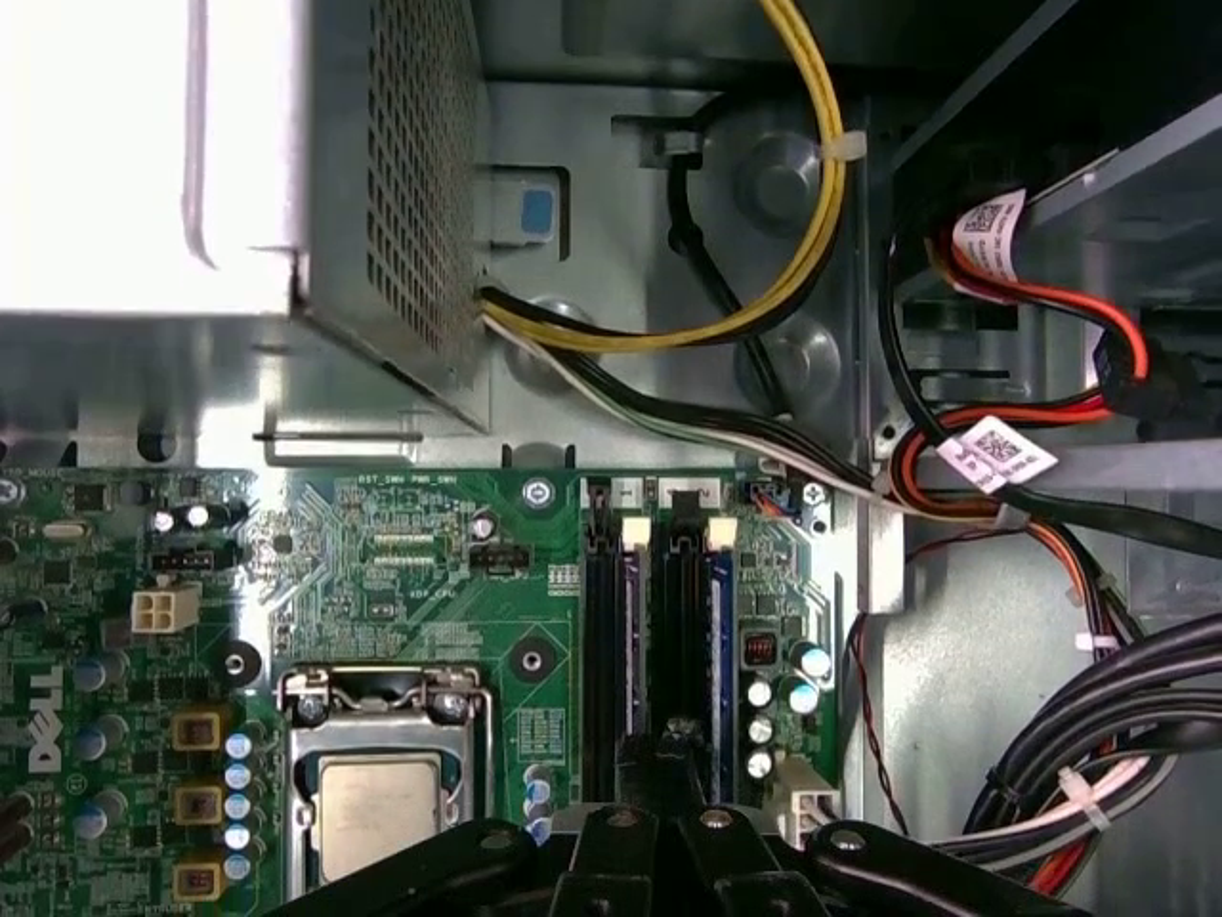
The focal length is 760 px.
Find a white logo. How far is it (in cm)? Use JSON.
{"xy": [44, 707], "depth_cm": 18.9}
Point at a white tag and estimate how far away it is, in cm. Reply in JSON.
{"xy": [982, 237], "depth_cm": 14.9}
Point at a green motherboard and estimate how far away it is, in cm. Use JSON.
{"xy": [218, 635], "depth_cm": 19.2}
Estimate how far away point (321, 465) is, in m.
0.198
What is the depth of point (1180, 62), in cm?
11.4
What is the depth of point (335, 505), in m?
0.195
